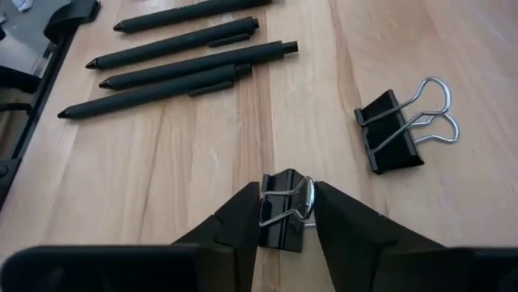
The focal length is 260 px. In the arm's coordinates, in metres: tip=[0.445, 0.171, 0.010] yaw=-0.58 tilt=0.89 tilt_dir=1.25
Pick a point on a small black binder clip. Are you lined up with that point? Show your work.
Small black binder clip: at (283, 218)
Spot straight below the gripper: (286, 192)
Gap right in the image ≈ -0.002 m
Gap up in the image ≈ -0.011 m
Image right, in the arm's axes = (cos(yaw), sin(yaw)) = (cos(-0.58), sin(-0.58)) = (0.836, -0.548)
Image up, in the arm's axes = (-sin(yaw), cos(yaw)) = (0.548, 0.836)
Move = gap right × image right + gap up × image up = -0.002 × (0.836, -0.548) + (-0.011) × (0.548, 0.836) = (-0.008, -0.008) m
New position = tip + move = (0.445, 0.171) + (-0.008, -0.008) = (0.437, 0.163) m
Length of the move = √((-0.008)² + (-0.008)²) = 0.011 m
Lined up (within 0.02 m)? 0.011 < 0.02, so yes
